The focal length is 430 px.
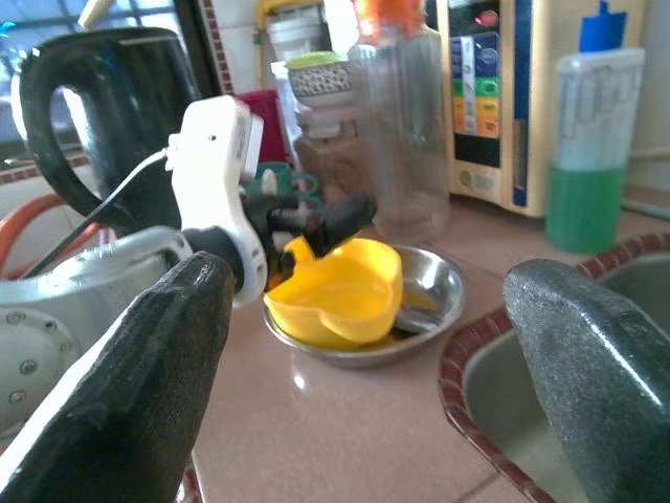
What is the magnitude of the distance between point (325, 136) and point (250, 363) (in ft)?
0.893

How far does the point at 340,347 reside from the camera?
0.288m

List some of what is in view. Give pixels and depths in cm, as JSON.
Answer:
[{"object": "silver dish", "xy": [423, 315], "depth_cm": 32.0}, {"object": "yellow cup", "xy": [341, 288], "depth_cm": 33.8}]

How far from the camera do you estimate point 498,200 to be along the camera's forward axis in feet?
1.518

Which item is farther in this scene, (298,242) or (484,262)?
(484,262)

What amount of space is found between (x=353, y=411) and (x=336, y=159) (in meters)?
0.301

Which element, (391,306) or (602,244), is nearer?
(391,306)

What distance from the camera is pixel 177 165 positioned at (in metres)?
0.262

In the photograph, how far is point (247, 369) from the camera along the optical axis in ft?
1.071

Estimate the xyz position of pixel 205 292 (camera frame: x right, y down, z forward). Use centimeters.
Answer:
(-2.5, 0.9, 8.2)

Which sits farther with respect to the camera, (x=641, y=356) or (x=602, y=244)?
(x=602, y=244)

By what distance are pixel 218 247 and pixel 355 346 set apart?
115 mm

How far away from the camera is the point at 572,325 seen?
0.241ft

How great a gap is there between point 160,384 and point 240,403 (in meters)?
0.254

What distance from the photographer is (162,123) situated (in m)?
0.469

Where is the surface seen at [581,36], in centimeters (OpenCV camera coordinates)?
(20.2, -17.1, 34.1)

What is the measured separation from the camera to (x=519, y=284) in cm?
9.2

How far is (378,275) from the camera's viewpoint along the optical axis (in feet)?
1.079
